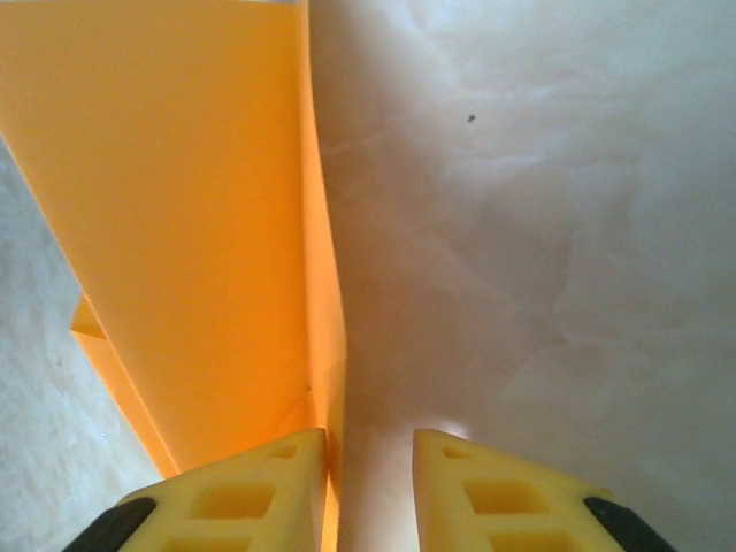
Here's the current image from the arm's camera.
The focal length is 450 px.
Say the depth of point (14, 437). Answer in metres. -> It's 0.303 metres away.
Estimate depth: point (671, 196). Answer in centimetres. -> Its depth is about 7.4 centimetres.
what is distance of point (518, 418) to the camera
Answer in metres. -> Approximately 0.092 metres.
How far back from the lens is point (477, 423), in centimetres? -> 9.8 centimetres from the camera.
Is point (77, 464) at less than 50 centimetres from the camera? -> yes
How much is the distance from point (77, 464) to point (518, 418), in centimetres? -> Estimated: 24.7 centimetres.
